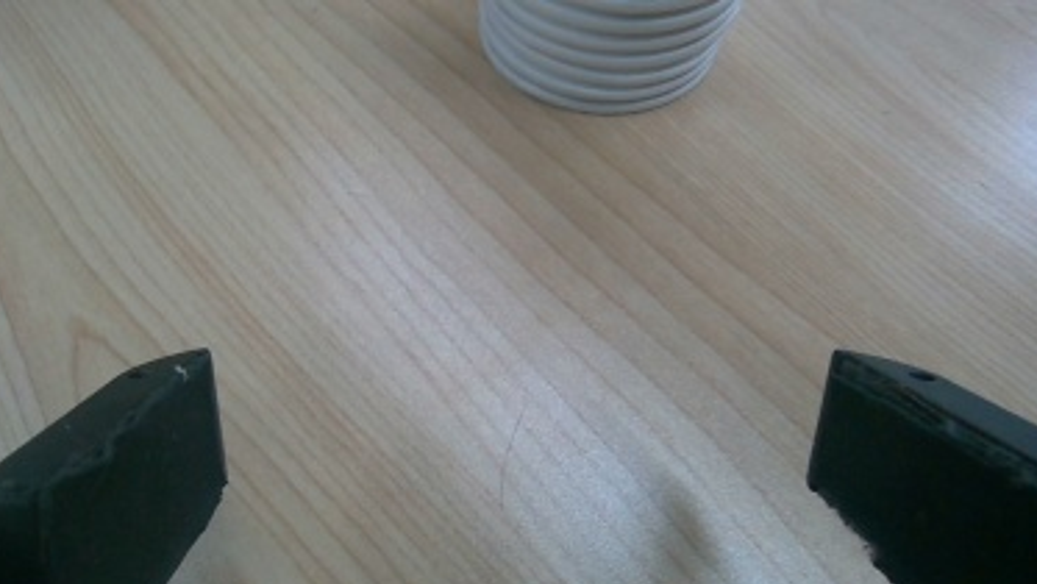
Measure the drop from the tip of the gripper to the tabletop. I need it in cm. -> The tips are 2.1 centimetres up.
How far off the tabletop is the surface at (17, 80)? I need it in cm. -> It's 0.0 centimetres up.
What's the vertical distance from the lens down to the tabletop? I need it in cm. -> It's 12.4 centimetres up.
